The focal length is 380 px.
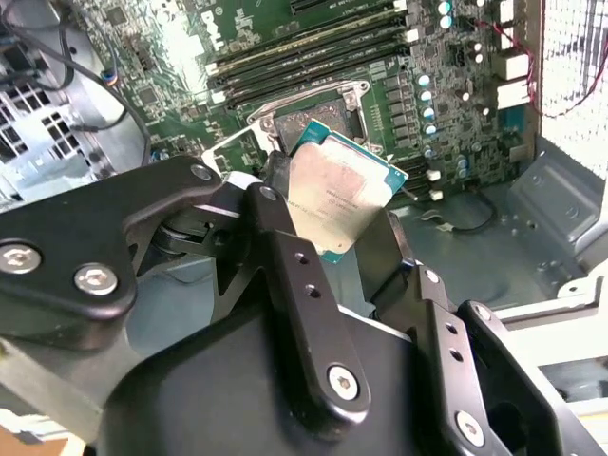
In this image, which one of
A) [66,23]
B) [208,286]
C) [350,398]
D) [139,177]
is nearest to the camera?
[350,398]

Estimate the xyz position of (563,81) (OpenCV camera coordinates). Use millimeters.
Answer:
(216, -120, 308)

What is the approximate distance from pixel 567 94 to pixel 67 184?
0.397 meters

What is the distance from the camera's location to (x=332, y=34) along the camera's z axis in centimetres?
27.5

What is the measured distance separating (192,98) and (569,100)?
1.028ft

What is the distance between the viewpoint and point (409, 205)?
35.4cm

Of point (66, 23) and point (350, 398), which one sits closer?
point (350, 398)

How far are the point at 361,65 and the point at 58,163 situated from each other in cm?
24.9

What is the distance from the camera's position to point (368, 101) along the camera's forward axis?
0.302m

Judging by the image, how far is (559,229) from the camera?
9.17 inches

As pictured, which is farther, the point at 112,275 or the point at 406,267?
the point at 406,267

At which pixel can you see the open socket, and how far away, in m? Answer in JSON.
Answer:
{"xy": [305, 112], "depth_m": 0.306}

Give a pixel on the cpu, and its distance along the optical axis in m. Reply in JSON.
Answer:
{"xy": [337, 195], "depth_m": 0.147}

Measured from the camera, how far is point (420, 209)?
35.0 cm

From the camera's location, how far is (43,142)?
29.6cm

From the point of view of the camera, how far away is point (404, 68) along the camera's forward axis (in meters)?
0.287

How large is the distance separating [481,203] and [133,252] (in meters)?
0.308

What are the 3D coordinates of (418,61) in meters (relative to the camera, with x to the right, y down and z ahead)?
(0.088, -0.125, 0.284)

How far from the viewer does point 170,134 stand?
0.323 meters
